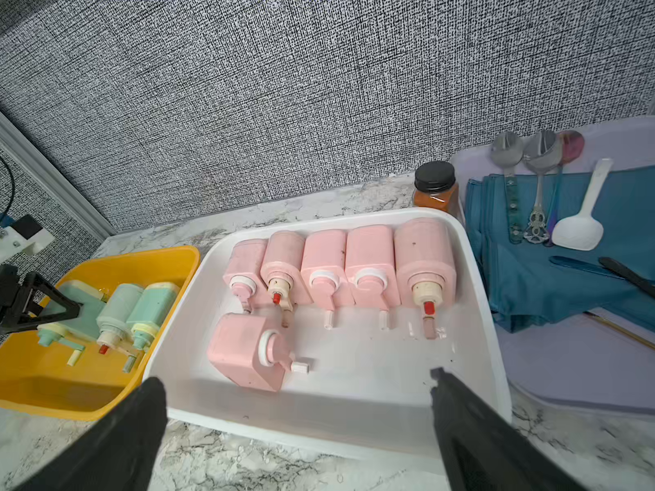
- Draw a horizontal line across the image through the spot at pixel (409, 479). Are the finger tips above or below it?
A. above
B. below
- A. above
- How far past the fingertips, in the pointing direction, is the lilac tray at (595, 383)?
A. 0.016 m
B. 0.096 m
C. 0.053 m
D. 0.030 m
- B. 0.096 m
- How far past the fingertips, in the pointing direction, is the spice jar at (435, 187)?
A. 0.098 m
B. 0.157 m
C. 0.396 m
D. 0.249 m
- D. 0.249 m
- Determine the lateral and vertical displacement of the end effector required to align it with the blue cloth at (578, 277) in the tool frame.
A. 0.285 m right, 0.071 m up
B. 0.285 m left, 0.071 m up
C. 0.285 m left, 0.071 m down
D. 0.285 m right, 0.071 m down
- D. 0.285 m right, 0.071 m down
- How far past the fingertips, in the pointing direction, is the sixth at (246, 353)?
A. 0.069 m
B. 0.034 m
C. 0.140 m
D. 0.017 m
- C. 0.140 m
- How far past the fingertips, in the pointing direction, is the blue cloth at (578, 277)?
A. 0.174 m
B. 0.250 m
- A. 0.174 m
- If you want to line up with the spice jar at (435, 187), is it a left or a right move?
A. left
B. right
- B. right
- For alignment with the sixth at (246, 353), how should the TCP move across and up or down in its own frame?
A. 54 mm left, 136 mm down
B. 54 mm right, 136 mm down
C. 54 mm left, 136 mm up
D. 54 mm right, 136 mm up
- A. 54 mm left, 136 mm down
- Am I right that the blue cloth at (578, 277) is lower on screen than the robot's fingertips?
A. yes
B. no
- B. no
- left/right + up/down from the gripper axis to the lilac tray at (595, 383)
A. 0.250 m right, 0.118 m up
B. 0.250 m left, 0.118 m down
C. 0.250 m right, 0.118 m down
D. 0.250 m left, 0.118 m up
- C. 0.250 m right, 0.118 m down
